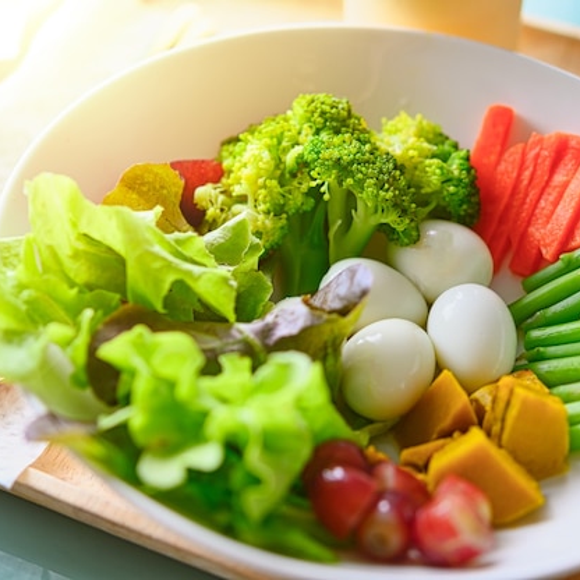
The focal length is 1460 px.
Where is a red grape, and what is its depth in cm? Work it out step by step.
Pixel: (453, 524)
Endpoints: (434, 563), (474, 485)
Span in pixels = √((474 − 434)² + (563 − 485)²) = 88 px
True span ≈ 2.4 cm
Depth = focal length × true span ÷ span in pixels = 1460 × 2.4 ÷ 88 = 39.8 cm
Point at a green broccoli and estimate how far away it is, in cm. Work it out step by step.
Pixel: (318, 188)
Endpoints: (198, 188), (477, 197)
Span in pixels = √((477 − 198)² + (197 − 188)²) = 279 px
True span ≈ 9.9 cm
Depth = focal length × true span ÷ span in pixels = 1460 × 9.9 ÷ 279 = 51.8 cm
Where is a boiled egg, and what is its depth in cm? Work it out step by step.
Pixel: (473, 333)
Endpoints: (456, 286), (488, 382)
Span in pixels = √((488 − 456)² + (382 − 286)²) = 101 px
True span ≈ 3.4 cm
Depth = focal length × true span ÷ span in pixels = 1460 × 3.4 ÷ 101 = 49.1 cm
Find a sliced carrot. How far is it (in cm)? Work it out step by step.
Pixel: (536, 202)
Endpoints: (517, 275), (558, 133)
Span in pixels = √((558 − 517)² + (275 − 133)²) = 148 px
True span ≈ 5.4 cm
Depth = focal length × true span ÷ span in pixels = 1460 × 5.4 ÷ 148 = 53.3 cm
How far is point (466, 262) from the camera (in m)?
0.514
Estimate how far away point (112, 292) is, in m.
0.454
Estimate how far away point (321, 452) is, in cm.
41.8
